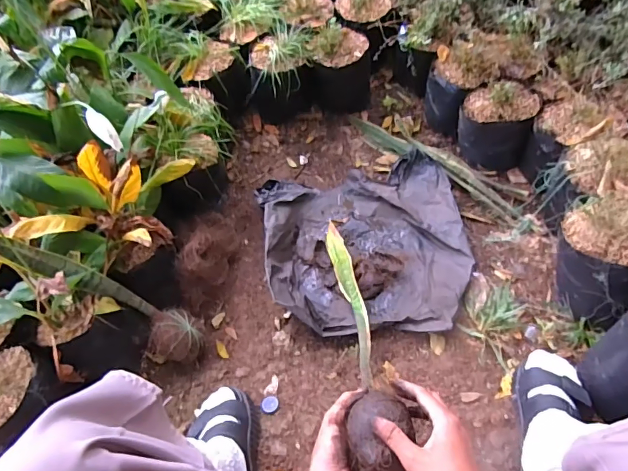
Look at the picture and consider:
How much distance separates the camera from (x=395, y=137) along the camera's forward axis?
1.138 meters

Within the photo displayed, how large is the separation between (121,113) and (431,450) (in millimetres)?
845

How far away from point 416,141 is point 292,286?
50.1 cm

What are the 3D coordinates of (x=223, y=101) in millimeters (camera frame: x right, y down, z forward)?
(-229, -337, 1112)

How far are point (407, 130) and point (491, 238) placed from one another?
1.159ft

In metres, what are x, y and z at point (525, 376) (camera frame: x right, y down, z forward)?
(0.329, 0.219, 0.689)

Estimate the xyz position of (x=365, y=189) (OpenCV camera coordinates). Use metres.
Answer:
(0.123, -0.109, 1.059)

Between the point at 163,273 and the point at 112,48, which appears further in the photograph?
the point at 112,48

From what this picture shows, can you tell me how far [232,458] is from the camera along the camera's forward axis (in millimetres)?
612

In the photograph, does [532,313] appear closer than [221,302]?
Yes

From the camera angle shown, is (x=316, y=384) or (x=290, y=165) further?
(x=290, y=165)

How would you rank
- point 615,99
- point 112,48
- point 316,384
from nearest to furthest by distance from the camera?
point 316,384 → point 615,99 → point 112,48

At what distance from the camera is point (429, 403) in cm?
42.7

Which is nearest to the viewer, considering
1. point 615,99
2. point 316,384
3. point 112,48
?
point 316,384

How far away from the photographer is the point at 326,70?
1.106m

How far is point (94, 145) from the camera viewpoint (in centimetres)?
77.2

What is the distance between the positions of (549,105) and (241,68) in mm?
725

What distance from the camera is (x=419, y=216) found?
3.293 ft

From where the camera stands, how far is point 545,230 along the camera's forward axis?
91.6cm

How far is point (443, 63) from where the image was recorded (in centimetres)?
102.9

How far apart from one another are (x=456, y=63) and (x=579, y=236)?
0.504m

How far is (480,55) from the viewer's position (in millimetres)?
1003

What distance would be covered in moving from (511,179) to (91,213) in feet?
2.999
